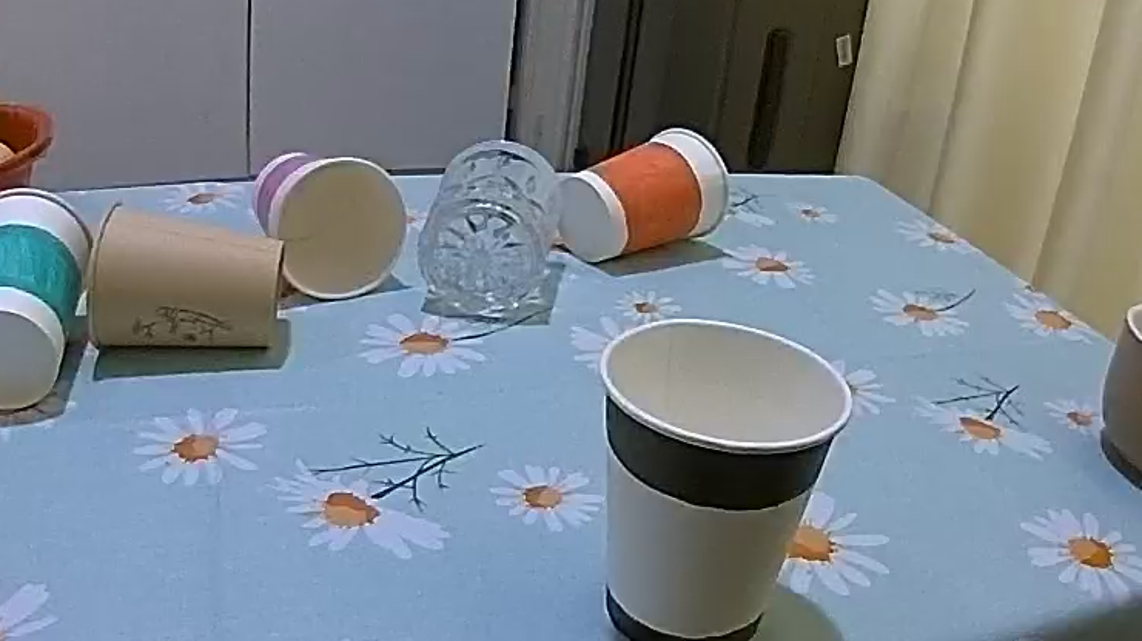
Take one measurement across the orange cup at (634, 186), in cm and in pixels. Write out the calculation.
Actual span ≈ 6.4 cm
Endpoints: (624, 151), (654, 251)
Apparent span = √((654 - 624)² + (251 - 151)²) = 104 px
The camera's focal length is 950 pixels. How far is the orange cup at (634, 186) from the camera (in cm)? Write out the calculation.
Depth = focal length × actual span / apparent span = 950 × 6.4 / 104 = 58.5 cm
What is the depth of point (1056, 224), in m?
1.162
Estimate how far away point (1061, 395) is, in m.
0.498
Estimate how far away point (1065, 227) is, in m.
1.147
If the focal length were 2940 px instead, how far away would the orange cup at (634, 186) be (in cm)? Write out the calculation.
Depth = focal length × actual span / apparent span = 2940 × 6.4 / 104 = 180.9 cm
